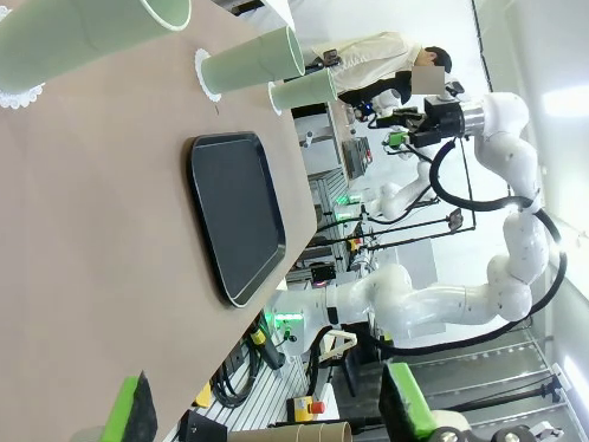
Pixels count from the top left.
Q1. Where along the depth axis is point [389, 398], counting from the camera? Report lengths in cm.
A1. 11.6 centimeters

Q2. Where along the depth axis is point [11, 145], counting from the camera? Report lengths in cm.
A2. 28.4 centimeters

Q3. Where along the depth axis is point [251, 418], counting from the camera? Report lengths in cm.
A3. 92.0 centimeters

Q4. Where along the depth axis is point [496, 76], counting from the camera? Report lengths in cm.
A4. 376.9 centimeters

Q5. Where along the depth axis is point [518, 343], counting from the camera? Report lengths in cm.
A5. 442.3 centimeters

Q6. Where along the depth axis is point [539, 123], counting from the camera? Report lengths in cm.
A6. 349.0 centimeters

